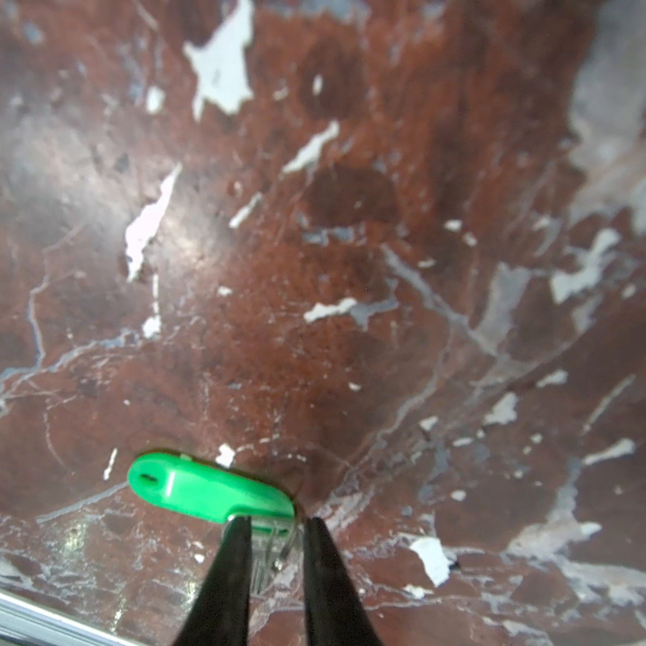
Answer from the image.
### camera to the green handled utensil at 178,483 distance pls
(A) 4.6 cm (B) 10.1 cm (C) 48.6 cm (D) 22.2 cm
(B)

